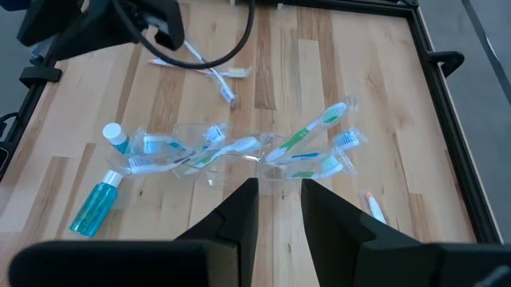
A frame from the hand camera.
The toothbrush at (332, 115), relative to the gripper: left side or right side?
Right
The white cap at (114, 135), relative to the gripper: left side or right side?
Left
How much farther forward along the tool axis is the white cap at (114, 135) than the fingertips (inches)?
Approx. 8.2 in
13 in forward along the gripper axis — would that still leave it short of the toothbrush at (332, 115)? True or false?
False
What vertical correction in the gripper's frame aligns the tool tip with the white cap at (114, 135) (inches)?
1.8 in down
